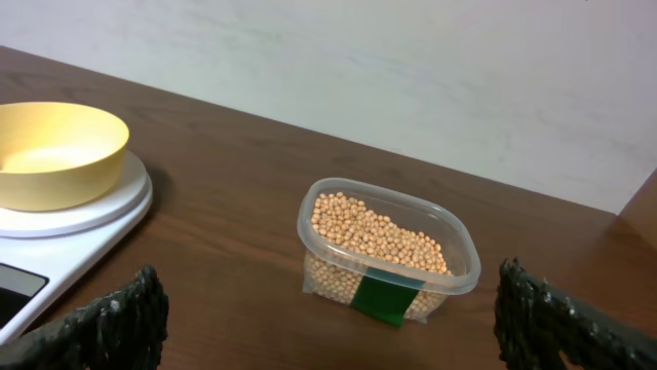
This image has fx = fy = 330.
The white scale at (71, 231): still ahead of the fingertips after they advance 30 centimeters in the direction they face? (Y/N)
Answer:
N.
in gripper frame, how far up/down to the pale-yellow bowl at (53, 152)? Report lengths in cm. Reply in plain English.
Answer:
Move 3.0 centimeters down.
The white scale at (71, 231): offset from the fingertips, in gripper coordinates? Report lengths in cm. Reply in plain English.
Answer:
It's 20.1 centimeters to the left, 7.1 centimeters down and 14.7 centimeters forward.
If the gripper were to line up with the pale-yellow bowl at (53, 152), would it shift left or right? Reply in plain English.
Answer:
That's left.
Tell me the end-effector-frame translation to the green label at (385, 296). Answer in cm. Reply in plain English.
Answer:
In the end effector's own frame, reaching the green label at (385, 296) takes a move of 4.9 centimeters to the right, 12.9 centimeters down and 14.1 centimeters forward.
